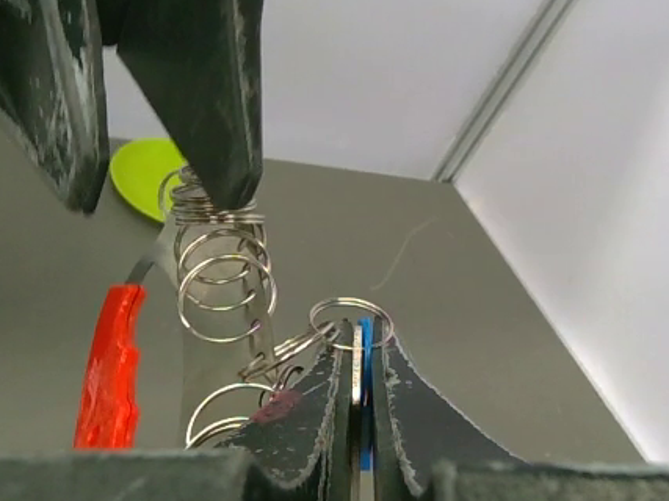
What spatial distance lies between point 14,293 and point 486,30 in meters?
0.686

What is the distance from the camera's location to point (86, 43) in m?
0.113

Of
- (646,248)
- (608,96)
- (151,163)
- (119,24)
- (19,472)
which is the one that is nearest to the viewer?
(19,472)

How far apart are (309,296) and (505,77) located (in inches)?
19.79

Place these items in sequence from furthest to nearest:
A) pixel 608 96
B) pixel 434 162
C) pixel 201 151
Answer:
pixel 434 162 → pixel 608 96 → pixel 201 151

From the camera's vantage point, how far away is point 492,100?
95.5cm

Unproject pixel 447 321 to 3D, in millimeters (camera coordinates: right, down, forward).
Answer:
(138, 87, 741)

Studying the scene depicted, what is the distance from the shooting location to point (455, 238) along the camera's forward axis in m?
0.895

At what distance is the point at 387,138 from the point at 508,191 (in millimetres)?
206

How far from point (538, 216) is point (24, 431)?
2.328 feet

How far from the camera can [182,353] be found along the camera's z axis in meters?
0.544

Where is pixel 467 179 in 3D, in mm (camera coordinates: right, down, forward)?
(225, -120, 1021)

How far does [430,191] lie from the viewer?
96.7 cm

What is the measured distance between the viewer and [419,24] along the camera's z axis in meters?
0.819

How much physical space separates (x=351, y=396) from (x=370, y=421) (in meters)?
0.013

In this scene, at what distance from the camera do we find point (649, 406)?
0.736m

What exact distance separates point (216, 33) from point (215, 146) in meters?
0.025

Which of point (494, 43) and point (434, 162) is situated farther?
point (434, 162)

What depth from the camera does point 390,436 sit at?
0.084m

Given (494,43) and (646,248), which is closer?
(646,248)

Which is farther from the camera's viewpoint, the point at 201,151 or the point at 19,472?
the point at 201,151

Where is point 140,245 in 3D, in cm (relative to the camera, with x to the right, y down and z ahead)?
(-19.1, -0.5, 62.4)

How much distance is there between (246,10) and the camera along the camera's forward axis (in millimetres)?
138
